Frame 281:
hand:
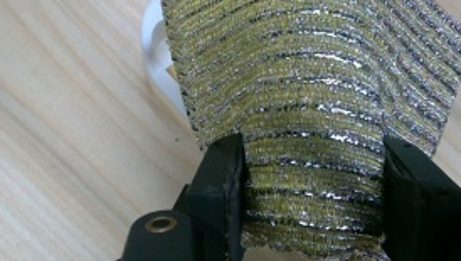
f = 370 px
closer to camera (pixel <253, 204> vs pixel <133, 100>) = pixel <253, 204>
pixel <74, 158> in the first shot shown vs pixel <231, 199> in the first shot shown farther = pixel <74, 158> in the first shot shown
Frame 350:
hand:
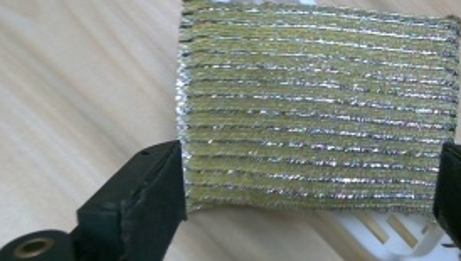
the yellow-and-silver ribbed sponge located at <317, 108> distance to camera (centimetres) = 14.6
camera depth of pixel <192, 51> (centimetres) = 15.4
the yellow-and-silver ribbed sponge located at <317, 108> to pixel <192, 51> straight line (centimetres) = 5.6
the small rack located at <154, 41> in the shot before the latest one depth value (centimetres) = 16.2
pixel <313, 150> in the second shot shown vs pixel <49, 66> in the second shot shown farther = pixel <49, 66> in the second shot shown
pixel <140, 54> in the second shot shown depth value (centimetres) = 19.4
